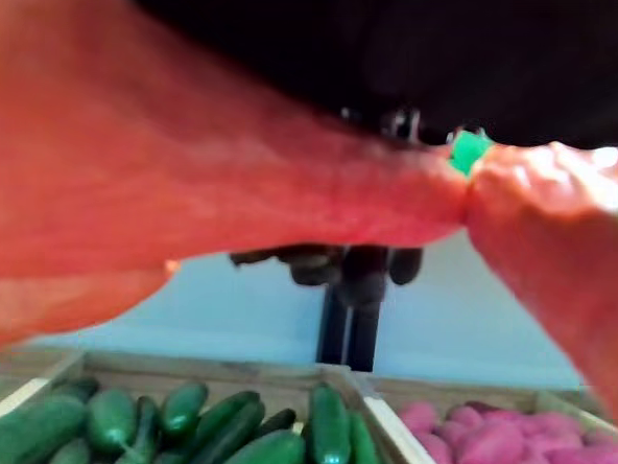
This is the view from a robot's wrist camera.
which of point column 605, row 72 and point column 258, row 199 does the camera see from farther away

point column 258, row 199

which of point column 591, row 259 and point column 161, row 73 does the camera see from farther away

point column 591, row 259

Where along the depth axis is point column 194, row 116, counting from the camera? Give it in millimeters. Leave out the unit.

82

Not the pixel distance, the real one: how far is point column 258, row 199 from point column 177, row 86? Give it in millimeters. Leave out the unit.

36

